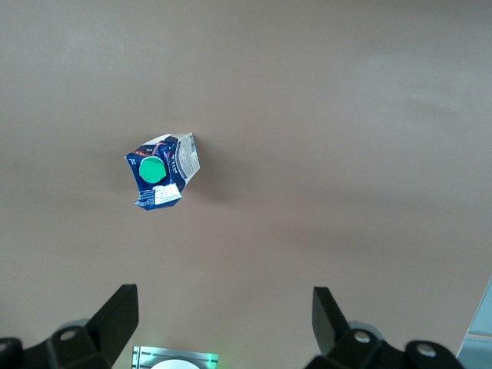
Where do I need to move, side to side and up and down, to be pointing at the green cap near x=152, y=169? Left 4.2 inches, up 2.2 inches
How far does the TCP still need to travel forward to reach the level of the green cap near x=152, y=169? About 8.7 inches
